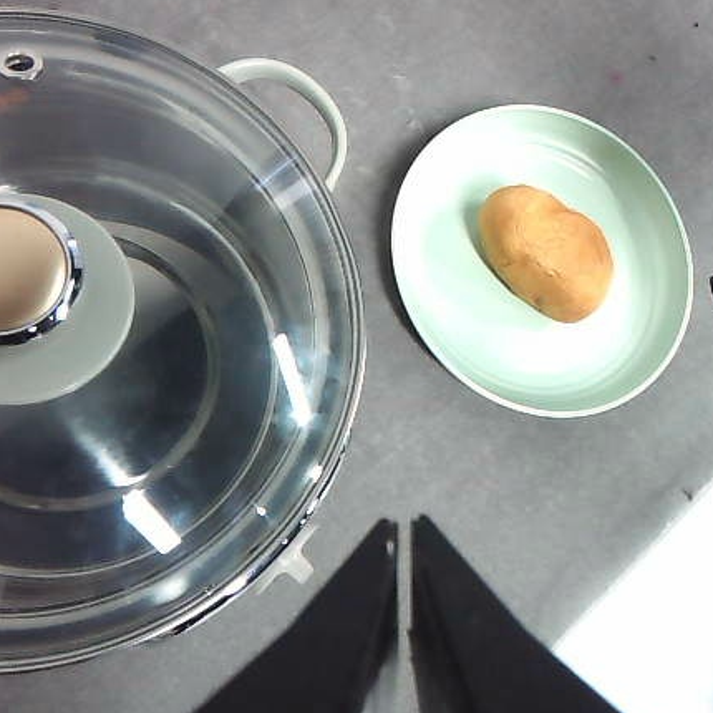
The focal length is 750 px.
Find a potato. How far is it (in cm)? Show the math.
Position in the image: (543, 246)
Opposite edges: (483, 206), (606, 294)
Apparent size = √((606 − 483)² + (294 − 206)²) = 151 px
True size ≈ 9.4 cm
Distance = focal length × true size / apparent size = 750 × 9.4 / 151 = 46.7 cm
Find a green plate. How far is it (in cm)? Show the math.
Position in the image: (538, 365)
Opposite edges: (427, 146), (657, 376)
Apparent size = √((657 − 427)² + (376 − 146)²) = 325 px
True size ≈ 20.5 cm
Distance = focal length × true size / apparent size = 750 × 20.5 / 325 = 47.3 cm
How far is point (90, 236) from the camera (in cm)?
24.7
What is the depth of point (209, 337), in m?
0.389
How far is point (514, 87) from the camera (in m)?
0.525
